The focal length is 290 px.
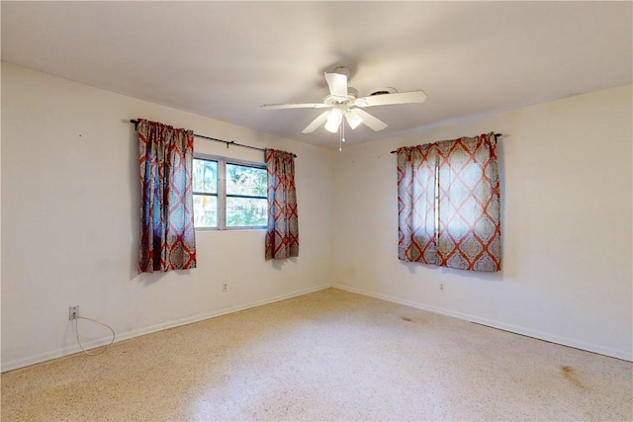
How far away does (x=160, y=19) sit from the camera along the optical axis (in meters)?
1.66

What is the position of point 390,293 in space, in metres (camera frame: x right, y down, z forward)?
(1.03, 1.15, 4.03)

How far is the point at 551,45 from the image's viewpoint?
1.90m

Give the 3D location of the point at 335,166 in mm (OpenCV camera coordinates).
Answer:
(321, -741, 4777)

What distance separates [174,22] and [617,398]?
3.64 meters

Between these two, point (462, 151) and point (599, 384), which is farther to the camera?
point (462, 151)

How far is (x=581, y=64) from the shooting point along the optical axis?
84.0 inches

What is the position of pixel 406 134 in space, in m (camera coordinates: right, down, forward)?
(1.22, -1.03, 3.86)

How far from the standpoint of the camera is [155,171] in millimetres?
2787

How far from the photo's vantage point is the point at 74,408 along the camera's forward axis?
1729mm

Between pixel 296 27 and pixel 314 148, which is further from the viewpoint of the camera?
pixel 314 148

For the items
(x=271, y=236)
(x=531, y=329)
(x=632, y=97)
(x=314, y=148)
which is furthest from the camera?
(x=314, y=148)

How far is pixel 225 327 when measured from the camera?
302 cm

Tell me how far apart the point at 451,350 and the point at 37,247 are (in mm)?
3554

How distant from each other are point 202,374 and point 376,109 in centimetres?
285

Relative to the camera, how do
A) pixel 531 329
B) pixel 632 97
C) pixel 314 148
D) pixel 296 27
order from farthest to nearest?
pixel 314 148 > pixel 531 329 > pixel 632 97 > pixel 296 27

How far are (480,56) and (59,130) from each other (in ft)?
11.0

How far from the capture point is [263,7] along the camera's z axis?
1552 millimetres

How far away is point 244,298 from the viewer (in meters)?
3.65

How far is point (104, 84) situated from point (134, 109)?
312 mm

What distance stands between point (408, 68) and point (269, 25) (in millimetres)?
1100

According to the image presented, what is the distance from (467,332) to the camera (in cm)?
294

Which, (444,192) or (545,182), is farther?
(444,192)
